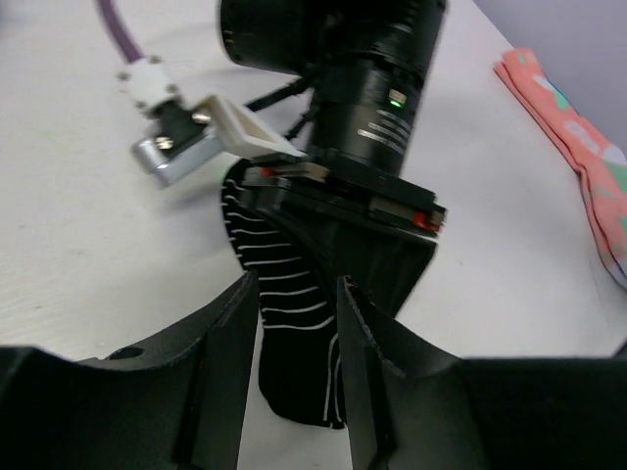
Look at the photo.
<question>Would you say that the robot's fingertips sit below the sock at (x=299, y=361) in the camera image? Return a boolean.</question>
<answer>false</answer>
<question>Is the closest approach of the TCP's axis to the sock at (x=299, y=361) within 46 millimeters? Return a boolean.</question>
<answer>false</answer>
